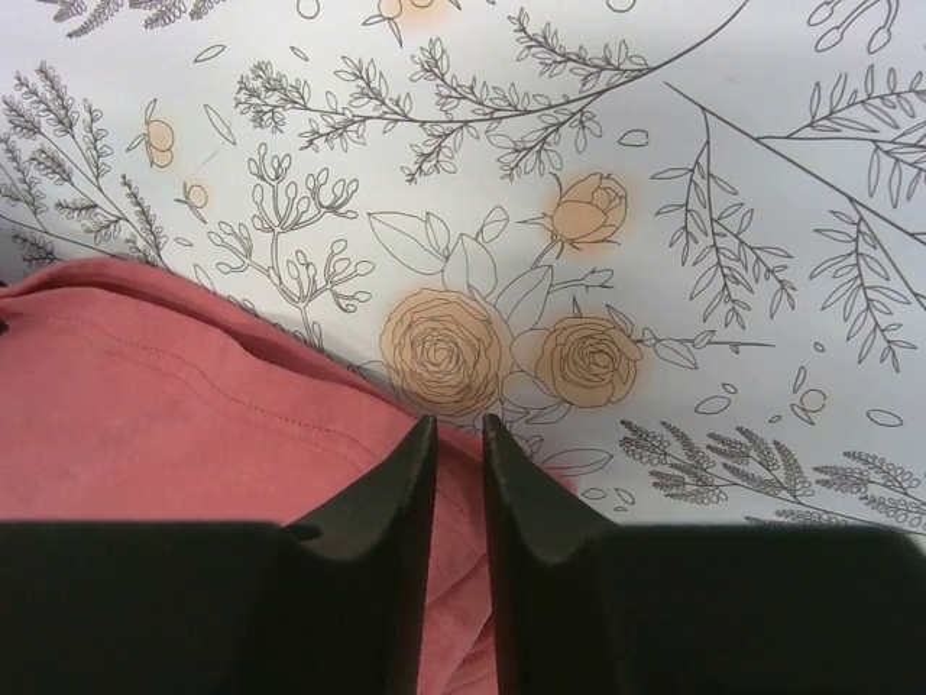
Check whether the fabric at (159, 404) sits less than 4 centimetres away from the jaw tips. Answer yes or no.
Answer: no
